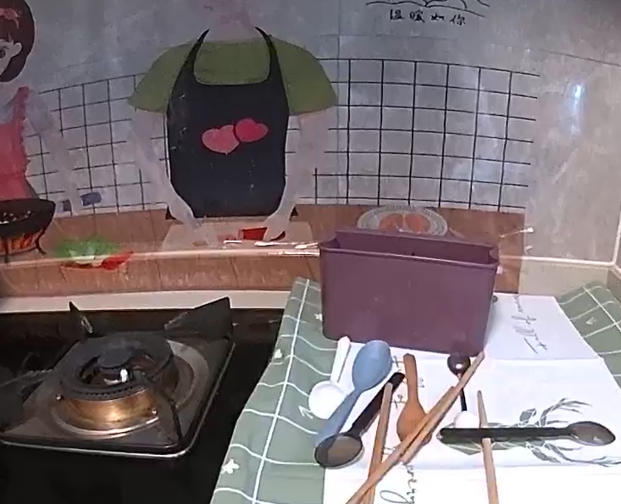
* **camera-to-point (x=251, y=29) distance:** 63 cm.
* **the purple utensil holder near (x=407, y=292) depth (from camera):** 53 cm.
* **extra depth of the gas stove near (x=101, y=384) over the dark metal spoon near (x=529, y=436):** 7 cm.
* **depth at point (x=302, y=358):** 51 cm.
